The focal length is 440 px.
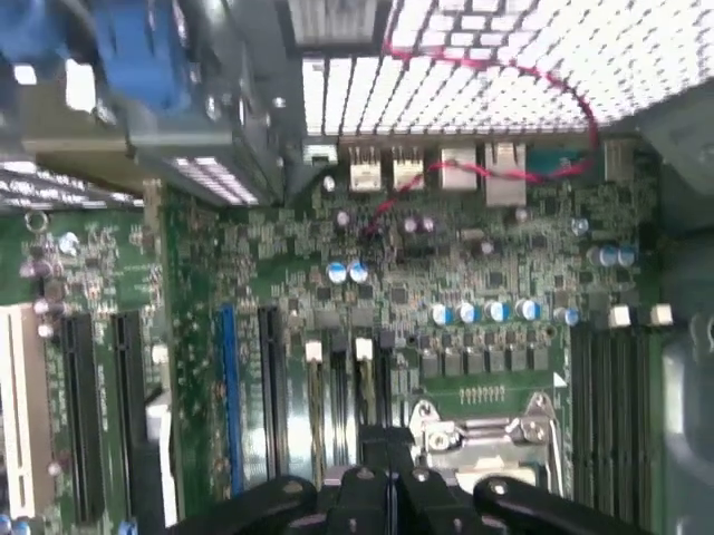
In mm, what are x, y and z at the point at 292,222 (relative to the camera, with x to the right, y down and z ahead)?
(-28, -23, 196)

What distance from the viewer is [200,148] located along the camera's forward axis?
0.091 metres

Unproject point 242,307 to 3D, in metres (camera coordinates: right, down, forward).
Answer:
(-0.050, 0.015, 0.195)

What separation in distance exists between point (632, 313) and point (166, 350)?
19.0 cm

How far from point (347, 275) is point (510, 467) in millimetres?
115

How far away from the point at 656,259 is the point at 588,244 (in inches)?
1.42

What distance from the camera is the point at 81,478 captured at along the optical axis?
0.188m

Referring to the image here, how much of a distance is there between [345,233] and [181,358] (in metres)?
0.092

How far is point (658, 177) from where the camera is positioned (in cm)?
20.9

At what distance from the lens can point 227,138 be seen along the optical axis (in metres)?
0.087

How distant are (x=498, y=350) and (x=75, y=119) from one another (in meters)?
0.178

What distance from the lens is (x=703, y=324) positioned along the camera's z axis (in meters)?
0.192

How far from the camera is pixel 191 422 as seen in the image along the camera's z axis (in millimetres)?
136

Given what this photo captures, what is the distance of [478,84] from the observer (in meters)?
0.117

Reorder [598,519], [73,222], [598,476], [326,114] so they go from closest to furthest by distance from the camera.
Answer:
[598,519]
[326,114]
[73,222]
[598,476]

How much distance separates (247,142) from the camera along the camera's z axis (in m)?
0.097

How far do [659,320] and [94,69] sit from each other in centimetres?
22.1

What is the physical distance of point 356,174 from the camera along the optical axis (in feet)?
0.597

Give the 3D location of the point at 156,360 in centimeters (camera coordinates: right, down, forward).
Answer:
(-6.0, 2.6, 13.3)

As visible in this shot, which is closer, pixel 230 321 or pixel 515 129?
pixel 515 129

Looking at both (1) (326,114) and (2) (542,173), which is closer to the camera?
(1) (326,114)

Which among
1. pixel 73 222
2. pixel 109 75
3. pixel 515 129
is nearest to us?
pixel 109 75

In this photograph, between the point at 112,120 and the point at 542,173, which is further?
the point at 542,173
